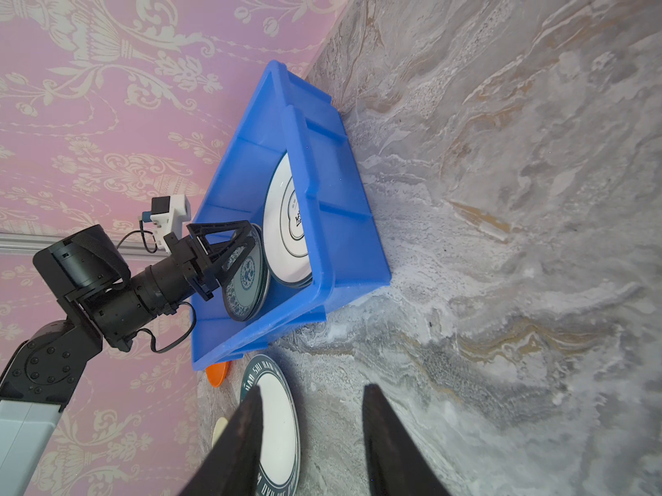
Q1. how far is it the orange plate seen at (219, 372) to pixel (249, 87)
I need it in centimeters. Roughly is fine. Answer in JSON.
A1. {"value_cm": 51}

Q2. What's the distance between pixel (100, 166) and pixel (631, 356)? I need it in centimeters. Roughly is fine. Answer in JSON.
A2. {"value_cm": 74}

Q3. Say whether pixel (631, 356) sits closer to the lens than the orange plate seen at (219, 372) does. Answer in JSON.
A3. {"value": true}

